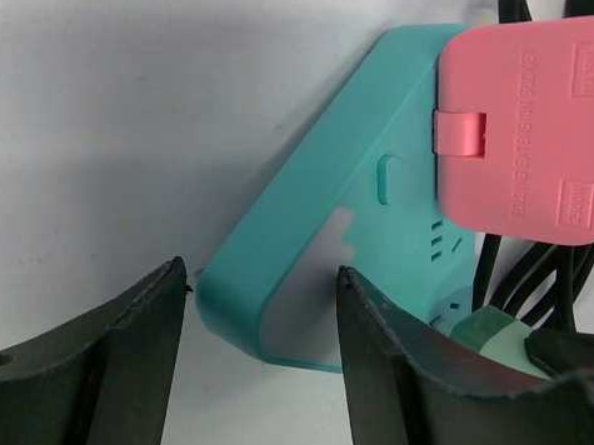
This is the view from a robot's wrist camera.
[request] In terms of distance from the camera, does the surface at (164,243) exceed the surface at (121,384)? True or false?
[reply] True
[request] How far does the surface at (342,421) lie from the point of view of this shot? Round it.
[reply] 9 inches
[request] Is the surface at (295,95) farther from the camera than the surface at (153,74)? True or false?
[reply] True
[request] Please give distance of the surface at (164,243) from the surface at (121,384). Round it.
[reply] 3 inches
[request] What distance separates the surface at (153,74) from the surface at (342,421)? Round it.
[reply] 7 inches
[request] Depth estimate for the surface at (35,318), please. Round it.
[reply] 6 inches
[request] Taking 2.7 inches as the threshold, is the surface at (114,418) beyond it from the camera? True or false?
[reply] True
